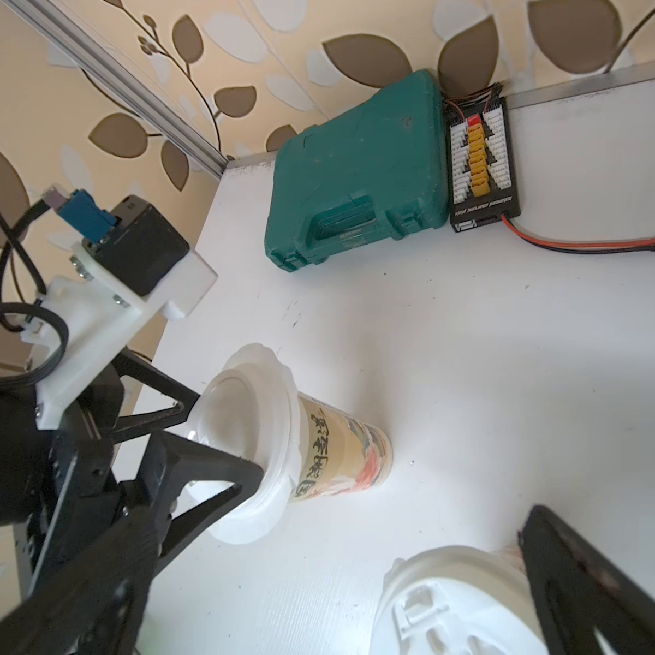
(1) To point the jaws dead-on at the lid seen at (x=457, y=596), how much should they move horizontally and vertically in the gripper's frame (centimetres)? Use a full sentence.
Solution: Lining the jaws up with the lid seen at (x=457, y=596) requires a translation of 4.9cm right and 7.0cm down.
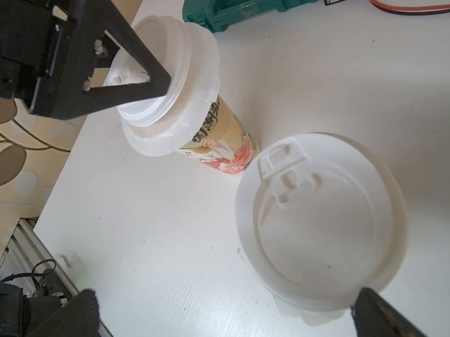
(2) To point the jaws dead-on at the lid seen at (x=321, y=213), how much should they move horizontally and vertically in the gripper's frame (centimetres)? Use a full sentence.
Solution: Lining the jaws up with the lid seen at (x=321, y=213) requires a translation of 5.0cm right and 0.5cm up.
